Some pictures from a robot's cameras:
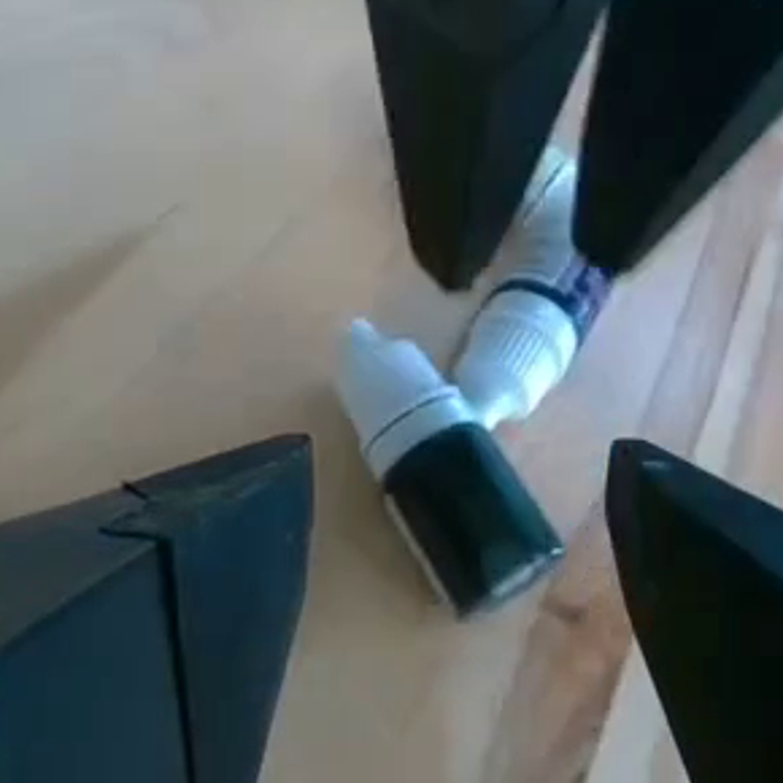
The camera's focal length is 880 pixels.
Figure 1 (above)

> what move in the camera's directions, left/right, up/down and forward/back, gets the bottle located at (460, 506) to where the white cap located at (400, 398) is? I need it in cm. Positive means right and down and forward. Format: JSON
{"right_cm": -0.8, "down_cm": -1.4, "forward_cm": 0.8}
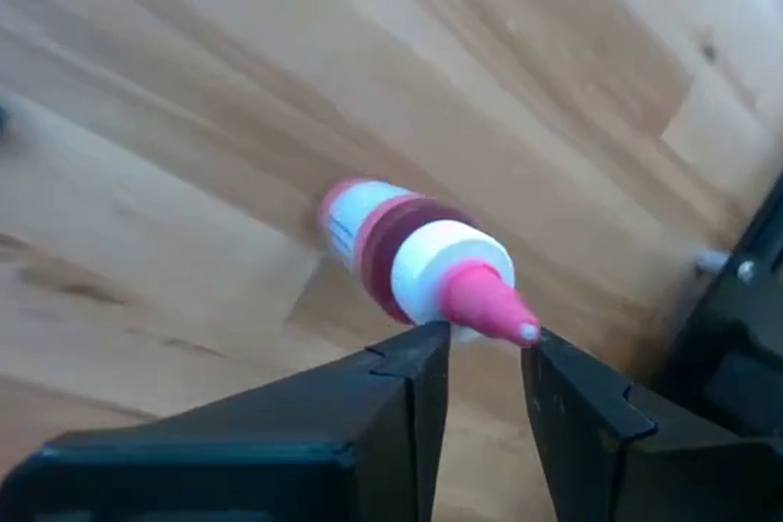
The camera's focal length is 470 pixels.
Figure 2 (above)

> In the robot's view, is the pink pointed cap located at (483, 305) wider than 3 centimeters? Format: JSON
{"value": false}
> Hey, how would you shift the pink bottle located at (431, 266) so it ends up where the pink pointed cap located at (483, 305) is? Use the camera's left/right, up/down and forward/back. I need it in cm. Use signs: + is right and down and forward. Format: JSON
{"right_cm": 1.2, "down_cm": 0.8, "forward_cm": -1.1}
